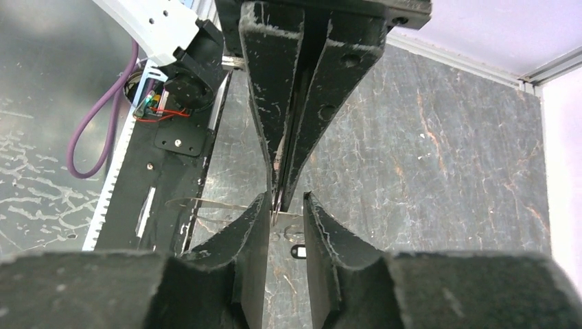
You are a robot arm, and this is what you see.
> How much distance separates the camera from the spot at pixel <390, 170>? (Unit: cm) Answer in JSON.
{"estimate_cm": 54.3}
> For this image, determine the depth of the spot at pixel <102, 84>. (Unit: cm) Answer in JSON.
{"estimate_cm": 44.3}
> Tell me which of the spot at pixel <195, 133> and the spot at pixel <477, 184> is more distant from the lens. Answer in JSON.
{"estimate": "spot at pixel <477, 184>"}
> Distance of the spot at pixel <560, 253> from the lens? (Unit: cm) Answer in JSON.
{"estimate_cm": 60.0}
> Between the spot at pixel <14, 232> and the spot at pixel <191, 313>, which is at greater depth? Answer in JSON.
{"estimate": "spot at pixel <14, 232>"}
